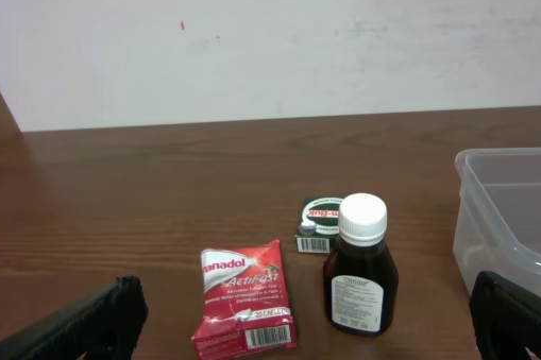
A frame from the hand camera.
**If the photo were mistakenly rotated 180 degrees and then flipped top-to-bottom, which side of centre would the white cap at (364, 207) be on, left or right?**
left

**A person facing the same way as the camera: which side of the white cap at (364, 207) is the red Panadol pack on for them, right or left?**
left

